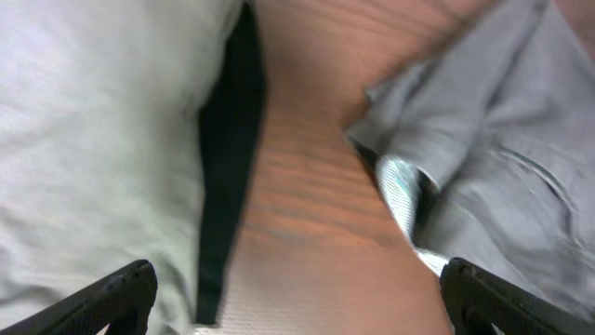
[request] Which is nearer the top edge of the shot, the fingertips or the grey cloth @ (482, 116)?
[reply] the grey cloth @ (482, 116)
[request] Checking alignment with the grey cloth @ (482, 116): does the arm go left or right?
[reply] right
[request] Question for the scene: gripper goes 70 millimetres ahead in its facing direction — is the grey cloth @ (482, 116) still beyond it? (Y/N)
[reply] Y
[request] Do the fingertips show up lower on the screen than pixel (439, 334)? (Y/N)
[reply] N
